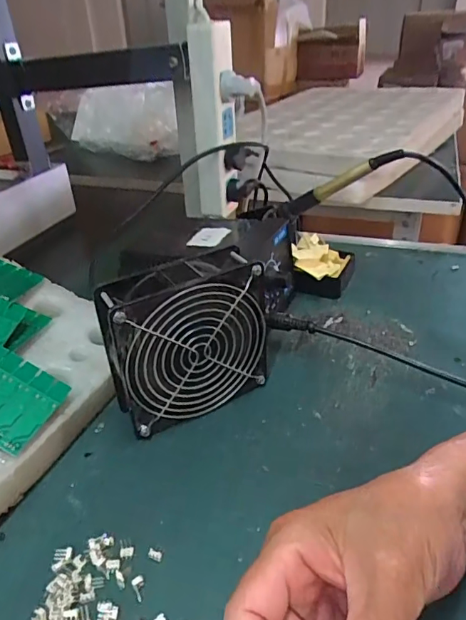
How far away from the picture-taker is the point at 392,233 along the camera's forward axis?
83.9 centimetres

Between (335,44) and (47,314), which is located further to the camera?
(335,44)

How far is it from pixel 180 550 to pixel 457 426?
22.1cm

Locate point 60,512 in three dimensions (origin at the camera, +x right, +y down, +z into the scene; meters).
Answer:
(-0.114, 0.134, 0.321)

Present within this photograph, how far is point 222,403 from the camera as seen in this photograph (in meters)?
0.393

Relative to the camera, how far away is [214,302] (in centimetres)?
34.3

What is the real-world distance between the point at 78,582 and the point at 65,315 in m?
0.233

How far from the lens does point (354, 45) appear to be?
2238 mm

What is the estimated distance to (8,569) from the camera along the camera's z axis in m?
0.286

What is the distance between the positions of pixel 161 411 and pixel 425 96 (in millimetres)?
1012

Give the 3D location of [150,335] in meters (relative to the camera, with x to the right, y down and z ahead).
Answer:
(-0.056, 0.017, 0.329)

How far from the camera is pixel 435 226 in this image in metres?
0.827

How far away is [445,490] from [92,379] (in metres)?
0.264

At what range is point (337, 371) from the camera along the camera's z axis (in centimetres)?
42.5

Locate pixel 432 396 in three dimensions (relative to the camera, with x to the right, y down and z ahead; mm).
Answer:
(162, 71, 399)

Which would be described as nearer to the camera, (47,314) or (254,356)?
(254,356)

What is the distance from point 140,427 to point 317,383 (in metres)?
0.151

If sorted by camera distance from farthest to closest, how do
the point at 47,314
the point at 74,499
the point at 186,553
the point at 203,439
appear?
the point at 47,314 > the point at 203,439 > the point at 74,499 > the point at 186,553

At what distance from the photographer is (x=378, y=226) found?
83.8cm

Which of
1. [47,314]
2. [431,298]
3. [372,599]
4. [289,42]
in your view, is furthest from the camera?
[289,42]

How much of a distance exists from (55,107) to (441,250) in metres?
1.013

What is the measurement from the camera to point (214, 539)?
303 mm

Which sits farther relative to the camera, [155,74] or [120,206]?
[120,206]
